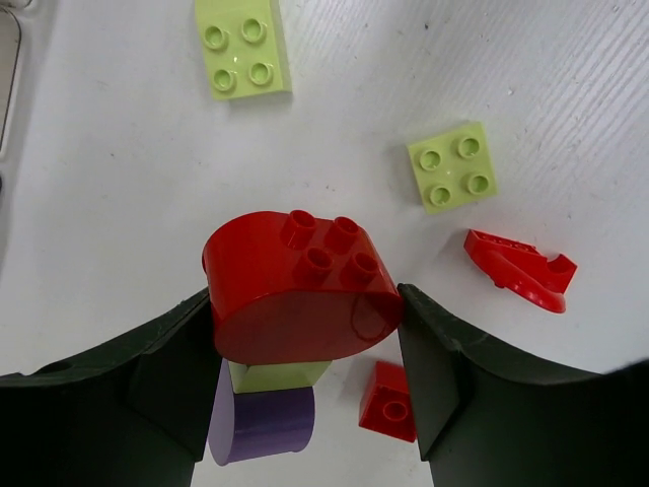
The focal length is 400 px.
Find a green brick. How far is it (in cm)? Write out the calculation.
Pixel: (451, 162)
Edges: (416, 180), (489, 157)
Size in the image = √((489 - 416)² + (180 - 157)²) = 77 px
Actual size ≈ 3.1 cm
Depth = focal length · actual size / size in the image = 400 · 3.1 / 77 = 16.1 cm
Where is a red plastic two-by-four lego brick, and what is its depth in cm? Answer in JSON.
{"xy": [302, 291], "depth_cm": 10.5}
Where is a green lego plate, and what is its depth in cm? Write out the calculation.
Pixel: (280, 375)
Edges: (231, 377), (318, 377)
Size in the image = 318 - 231 = 87 px
Actual size ≈ 3.4 cm
Depth = focal length · actual size / size in the image = 400 · 3.4 / 87 = 15.6 cm
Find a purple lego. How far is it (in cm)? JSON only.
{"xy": [254, 425], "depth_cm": 14.7}
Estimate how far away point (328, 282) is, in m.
0.11
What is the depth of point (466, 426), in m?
0.07
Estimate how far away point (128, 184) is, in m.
0.20
